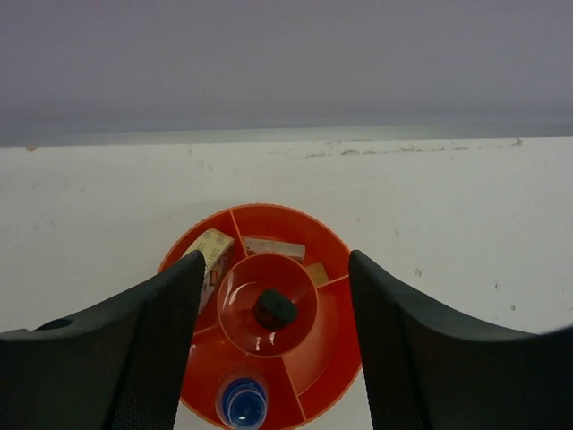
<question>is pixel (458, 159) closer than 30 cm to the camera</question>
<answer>no</answer>
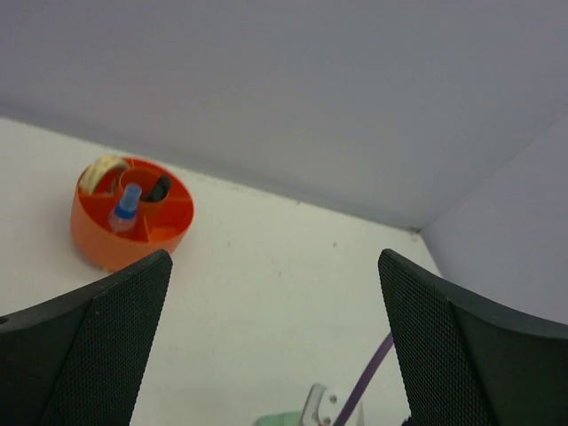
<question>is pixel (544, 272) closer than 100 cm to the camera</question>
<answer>yes</answer>
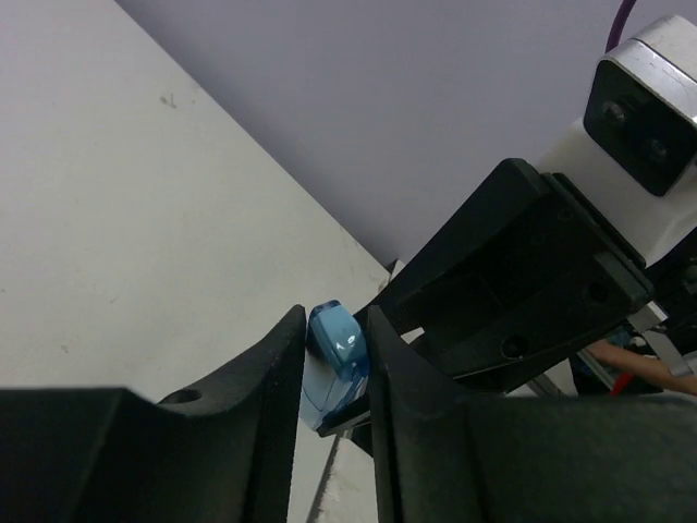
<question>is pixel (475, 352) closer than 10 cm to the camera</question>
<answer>no</answer>
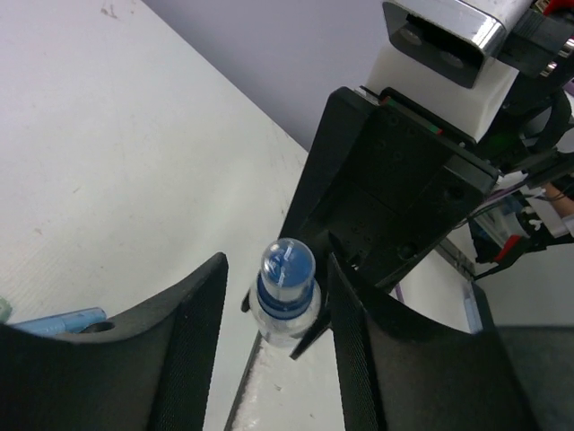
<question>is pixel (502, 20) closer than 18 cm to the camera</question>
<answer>yes</answer>
